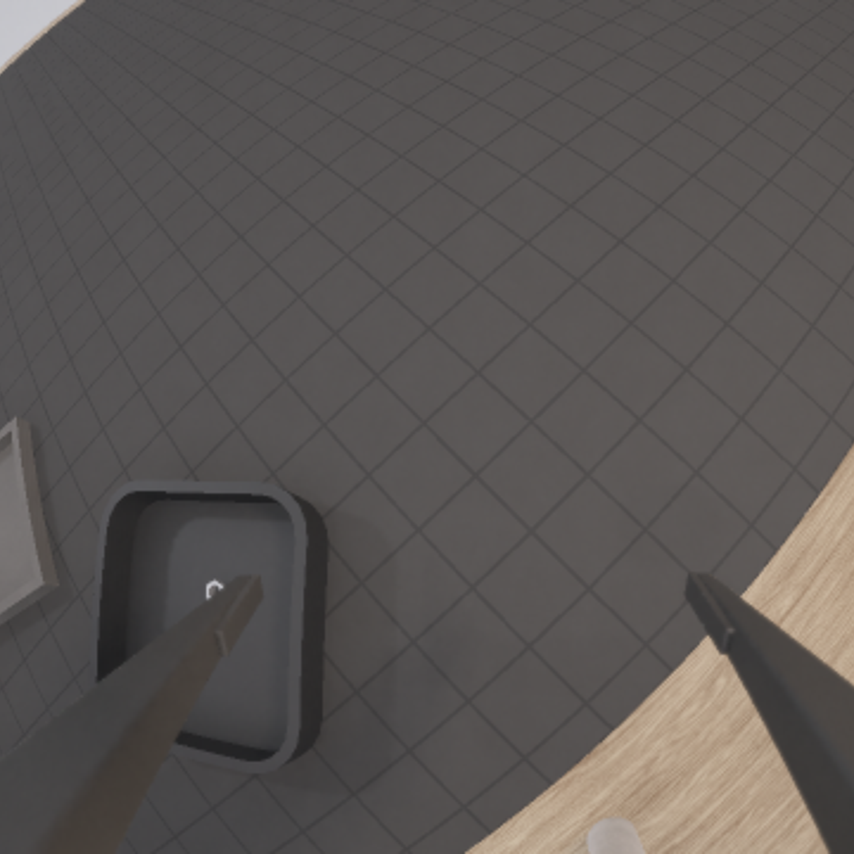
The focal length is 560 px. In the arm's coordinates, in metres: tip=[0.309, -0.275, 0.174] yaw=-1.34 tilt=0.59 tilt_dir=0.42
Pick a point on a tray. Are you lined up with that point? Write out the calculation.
Tray: pixel (174, 577)
Spot straight below the gripper: (505, 597)
Offset right in the image ≈ -0.160 m
Offset up in the image ≈ 0.002 m
Image right, in the arm's axes = (cos(yaw), sin(yaw)) = (cos(-1.34), sin(-1.34)) = (0.229, -0.973)
Image up, in the arm's axes = (-sin(yaw), cos(yaw)) = (0.973, 0.229)
Move = offset right * image right + offset up * image up = -0.160 * (0.229, -0.973) + 0.002 * (0.973, 0.229) = (-0.035, 0.156) m
New position = tip + move = (0.309, -0.275) + (-0.035, 0.156) = (0.274, -0.119) m
Distance to move = sqrt((-0.035)^2 + 0.156^2) = 0.160 m
Lined up (within 0.02 m)? 0.160 >= 0.02, so no
